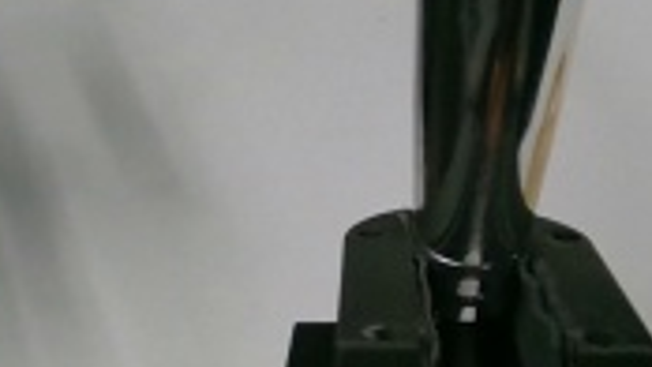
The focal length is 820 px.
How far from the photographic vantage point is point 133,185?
13.96 inches

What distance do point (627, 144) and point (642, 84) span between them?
0.103ft

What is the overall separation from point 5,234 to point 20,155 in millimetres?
43

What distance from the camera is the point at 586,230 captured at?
0.955 feet

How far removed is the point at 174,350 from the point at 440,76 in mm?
245

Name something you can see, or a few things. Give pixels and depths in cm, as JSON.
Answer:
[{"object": "shiny metal ferrule", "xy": [485, 144], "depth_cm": 7.9}]

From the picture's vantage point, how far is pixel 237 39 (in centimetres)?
39.4

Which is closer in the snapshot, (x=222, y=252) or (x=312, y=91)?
(x=222, y=252)

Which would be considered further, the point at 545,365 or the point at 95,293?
the point at 95,293

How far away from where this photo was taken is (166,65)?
0.395 meters

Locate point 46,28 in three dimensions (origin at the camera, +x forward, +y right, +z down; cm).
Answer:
(43.1, -14.3, -7.9)

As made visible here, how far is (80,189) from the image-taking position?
0.360m

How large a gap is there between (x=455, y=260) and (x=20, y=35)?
1.286 feet

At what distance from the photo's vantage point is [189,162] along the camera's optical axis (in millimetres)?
354

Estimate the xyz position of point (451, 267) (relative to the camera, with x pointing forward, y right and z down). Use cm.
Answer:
(8.9, 1.4, 0.9)

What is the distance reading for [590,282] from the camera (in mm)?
82

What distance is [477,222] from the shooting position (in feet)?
0.280
